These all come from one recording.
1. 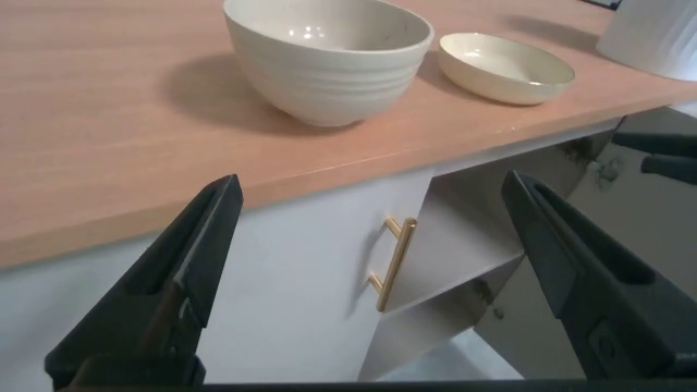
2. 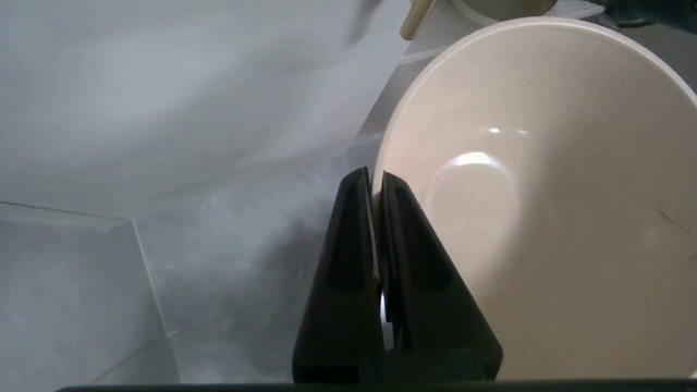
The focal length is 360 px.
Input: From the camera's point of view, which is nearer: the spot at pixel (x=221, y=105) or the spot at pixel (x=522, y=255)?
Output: spot at pixel (x=522, y=255)
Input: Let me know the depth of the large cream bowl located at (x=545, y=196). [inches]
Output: 7.1
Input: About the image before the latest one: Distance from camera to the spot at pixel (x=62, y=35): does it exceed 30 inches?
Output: No
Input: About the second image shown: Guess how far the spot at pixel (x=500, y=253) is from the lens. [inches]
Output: 7.0
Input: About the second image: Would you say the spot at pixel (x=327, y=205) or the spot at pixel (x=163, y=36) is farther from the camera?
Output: spot at pixel (x=327, y=205)
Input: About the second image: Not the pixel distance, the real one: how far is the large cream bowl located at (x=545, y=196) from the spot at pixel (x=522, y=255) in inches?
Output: 1.3
